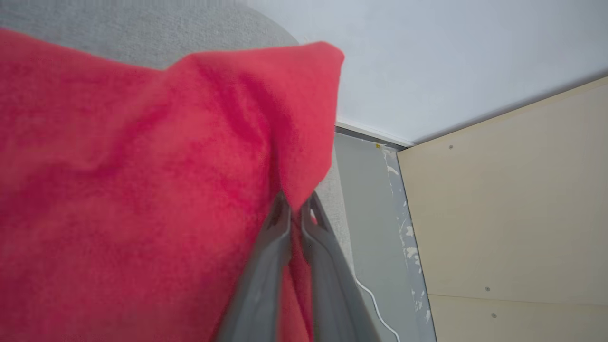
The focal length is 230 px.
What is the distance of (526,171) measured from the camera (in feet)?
1.892

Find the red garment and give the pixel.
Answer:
(133, 190)

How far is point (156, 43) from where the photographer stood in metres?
0.150

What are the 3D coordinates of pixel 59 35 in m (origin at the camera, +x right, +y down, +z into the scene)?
(-0.129, -0.081, 0.113)

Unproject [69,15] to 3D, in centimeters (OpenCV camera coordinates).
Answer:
(-13.0, -9.6, 11.9)

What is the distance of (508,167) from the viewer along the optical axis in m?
0.609

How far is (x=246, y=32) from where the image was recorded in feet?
0.695

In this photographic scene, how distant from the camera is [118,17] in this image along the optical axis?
0.138m

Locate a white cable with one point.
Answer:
[375, 303]

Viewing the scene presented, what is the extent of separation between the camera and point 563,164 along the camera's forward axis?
0.515 meters

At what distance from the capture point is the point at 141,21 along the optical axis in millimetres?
148

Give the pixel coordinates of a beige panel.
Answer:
(513, 213)

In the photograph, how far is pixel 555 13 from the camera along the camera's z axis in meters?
0.366
